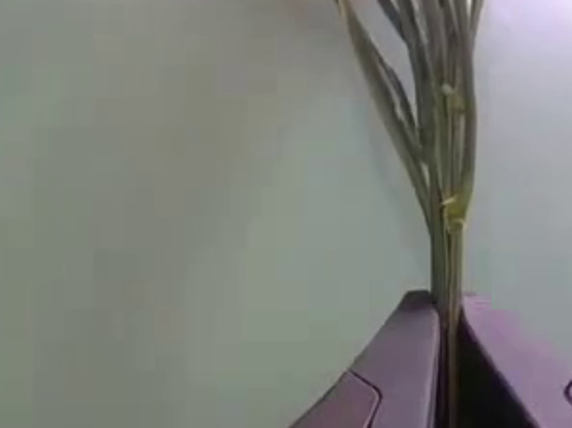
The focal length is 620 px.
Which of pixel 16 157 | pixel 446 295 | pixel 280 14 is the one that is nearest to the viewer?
pixel 446 295

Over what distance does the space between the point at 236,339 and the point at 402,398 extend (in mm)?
92

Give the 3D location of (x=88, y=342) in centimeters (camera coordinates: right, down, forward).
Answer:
(-4.5, 3.0, 15.5)

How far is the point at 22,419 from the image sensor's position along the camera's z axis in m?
0.15

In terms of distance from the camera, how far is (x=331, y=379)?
5.88 inches

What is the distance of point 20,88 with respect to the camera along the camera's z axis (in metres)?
0.19

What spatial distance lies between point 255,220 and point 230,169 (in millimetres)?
18

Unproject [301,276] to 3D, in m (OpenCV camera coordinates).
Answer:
(0.005, 0.016, 0.162)

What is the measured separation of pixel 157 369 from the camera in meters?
0.15

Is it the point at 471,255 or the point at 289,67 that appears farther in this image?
the point at 289,67

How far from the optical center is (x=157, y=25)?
201mm

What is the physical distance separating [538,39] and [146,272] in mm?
146

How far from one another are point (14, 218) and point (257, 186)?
0.06m

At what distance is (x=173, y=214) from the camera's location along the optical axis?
0.561ft

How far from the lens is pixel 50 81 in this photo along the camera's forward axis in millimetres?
191

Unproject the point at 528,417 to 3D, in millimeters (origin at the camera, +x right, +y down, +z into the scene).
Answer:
(25, 21, 61)

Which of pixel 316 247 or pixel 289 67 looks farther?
pixel 289 67

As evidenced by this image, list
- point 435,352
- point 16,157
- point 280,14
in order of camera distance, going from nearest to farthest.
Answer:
point 435,352 < point 16,157 < point 280,14

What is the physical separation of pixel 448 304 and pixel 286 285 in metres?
0.07

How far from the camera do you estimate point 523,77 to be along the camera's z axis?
19.3cm

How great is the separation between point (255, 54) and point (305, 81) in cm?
1.8

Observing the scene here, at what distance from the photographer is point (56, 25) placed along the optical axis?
7.91 inches

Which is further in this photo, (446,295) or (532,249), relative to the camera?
(532,249)
